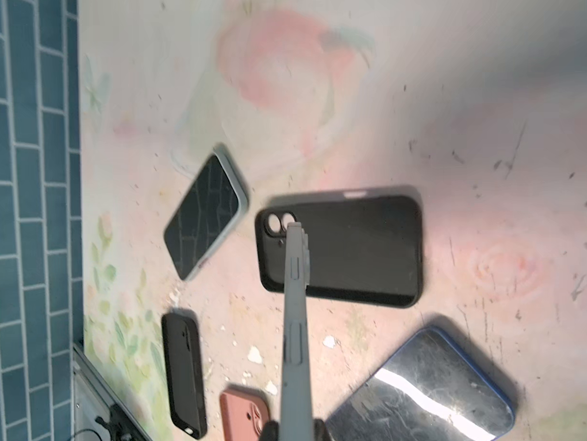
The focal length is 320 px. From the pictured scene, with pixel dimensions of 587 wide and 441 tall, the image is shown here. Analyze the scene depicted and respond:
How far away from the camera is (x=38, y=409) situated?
0.668 metres

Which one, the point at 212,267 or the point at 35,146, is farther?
the point at 35,146

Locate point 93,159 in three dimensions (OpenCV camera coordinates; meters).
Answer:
(-0.344, -0.096, 0.565)

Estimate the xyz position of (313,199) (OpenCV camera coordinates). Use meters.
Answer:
(0.017, -0.016, 0.282)

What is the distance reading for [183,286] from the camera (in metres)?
0.413

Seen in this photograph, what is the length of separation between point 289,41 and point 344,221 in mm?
154

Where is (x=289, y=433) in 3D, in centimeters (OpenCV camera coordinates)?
(-0.1, 4.6, 7.1)

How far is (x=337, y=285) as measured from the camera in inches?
10.46

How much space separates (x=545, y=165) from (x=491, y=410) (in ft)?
0.454

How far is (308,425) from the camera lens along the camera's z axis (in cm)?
7.2

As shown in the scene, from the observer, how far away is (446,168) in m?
0.215

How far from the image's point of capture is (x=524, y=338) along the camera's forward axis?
19.0 cm

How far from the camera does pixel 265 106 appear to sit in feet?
1.025

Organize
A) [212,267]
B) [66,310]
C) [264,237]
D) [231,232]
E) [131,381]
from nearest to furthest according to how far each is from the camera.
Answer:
[264,237] < [231,232] < [212,267] < [131,381] < [66,310]

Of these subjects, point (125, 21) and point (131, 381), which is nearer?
point (125, 21)

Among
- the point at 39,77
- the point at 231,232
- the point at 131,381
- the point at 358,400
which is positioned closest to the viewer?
the point at 358,400

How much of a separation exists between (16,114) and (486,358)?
0.740 meters

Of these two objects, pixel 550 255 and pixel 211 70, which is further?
pixel 211 70

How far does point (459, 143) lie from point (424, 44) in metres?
0.066

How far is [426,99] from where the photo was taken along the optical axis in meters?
0.223

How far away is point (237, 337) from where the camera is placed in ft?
1.145

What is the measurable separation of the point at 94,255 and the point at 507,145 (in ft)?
2.098

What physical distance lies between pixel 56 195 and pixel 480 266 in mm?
719
